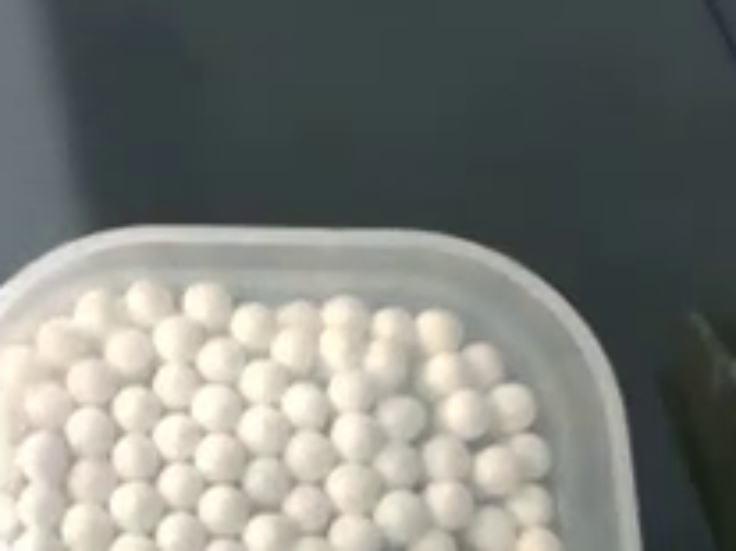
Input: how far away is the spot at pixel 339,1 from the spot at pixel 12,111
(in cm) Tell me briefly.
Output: Looks like 7.9 centimeters.
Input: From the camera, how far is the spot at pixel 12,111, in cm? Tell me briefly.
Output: 23.2 centimeters, roughly.
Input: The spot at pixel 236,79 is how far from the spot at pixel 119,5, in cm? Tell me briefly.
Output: It comes to 3.1 centimeters.
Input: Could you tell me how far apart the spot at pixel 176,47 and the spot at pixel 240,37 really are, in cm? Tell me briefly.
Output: I get 1.5 centimeters.
